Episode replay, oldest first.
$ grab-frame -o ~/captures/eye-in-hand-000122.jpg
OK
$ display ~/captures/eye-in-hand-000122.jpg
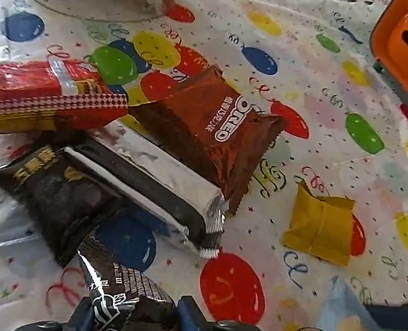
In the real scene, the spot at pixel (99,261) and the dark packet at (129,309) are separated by 0.032 m, point to point.
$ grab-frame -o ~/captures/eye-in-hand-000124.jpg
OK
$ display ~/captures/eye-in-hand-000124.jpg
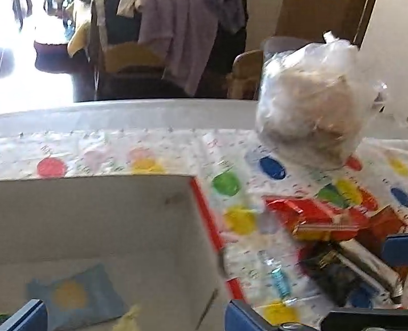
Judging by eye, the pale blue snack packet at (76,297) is 0.331 m from the camera.
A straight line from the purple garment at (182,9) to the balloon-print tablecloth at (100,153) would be 1.509 m long.
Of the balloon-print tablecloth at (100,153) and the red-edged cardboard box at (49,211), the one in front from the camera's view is the red-edged cardboard box.
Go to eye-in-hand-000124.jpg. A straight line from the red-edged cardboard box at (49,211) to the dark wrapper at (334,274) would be 0.308 m long.
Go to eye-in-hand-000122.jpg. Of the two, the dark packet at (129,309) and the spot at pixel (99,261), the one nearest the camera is the dark packet at (129,309).
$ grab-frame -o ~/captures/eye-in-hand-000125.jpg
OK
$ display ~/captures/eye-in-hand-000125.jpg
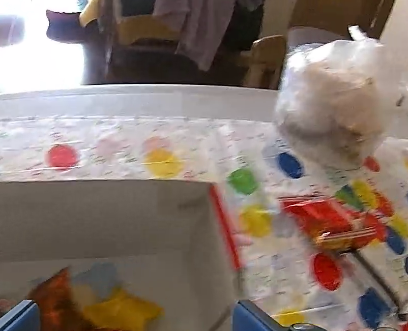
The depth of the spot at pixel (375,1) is 2.416 m.
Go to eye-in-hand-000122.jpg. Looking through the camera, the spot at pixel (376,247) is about 0.302 m away.
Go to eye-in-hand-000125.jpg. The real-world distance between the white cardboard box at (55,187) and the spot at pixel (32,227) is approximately 0.052 m.
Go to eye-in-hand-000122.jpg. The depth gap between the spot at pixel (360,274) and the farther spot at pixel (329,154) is 0.074 m.
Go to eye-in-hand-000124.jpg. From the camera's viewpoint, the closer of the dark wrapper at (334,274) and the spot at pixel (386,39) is the dark wrapper at (334,274).
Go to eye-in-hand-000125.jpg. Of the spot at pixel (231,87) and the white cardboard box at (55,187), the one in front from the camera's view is the white cardboard box at (55,187).
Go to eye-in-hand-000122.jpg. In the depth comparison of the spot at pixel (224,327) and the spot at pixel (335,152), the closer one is the spot at pixel (224,327).
